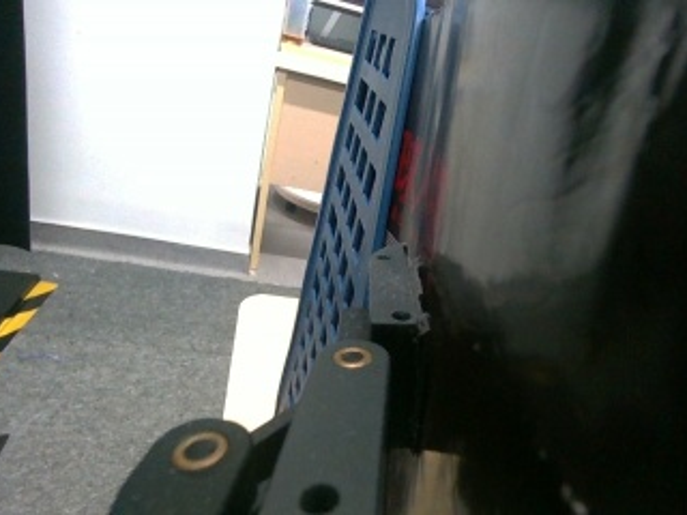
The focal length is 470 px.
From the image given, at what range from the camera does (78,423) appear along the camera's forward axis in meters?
1.02

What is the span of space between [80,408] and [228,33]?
1.01m

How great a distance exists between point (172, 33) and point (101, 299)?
2.546 ft

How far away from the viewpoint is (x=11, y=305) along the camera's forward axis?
128.4 cm

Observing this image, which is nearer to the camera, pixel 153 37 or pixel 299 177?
pixel 153 37

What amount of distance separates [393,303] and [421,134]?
0.145 feet

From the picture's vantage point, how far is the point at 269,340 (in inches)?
16.00

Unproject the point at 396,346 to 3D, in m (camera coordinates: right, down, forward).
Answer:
(0.010, 0.016, 0.086)

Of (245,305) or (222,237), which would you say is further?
(222,237)

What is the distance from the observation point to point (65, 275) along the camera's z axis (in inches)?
57.16

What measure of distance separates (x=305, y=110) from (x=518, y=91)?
1.44 m

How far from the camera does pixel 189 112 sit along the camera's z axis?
1.40 m

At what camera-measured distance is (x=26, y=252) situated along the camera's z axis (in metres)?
1.51

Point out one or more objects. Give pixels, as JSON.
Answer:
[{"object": "rack wall", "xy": [353, 215]}, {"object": "dark cover", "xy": [606, 280]}]

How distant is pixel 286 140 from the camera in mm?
1479

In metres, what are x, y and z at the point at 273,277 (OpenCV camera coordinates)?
(-0.248, 0.074, 1.701)

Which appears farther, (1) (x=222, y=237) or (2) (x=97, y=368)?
(1) (x=222, y=237)

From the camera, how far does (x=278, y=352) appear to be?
0.39m
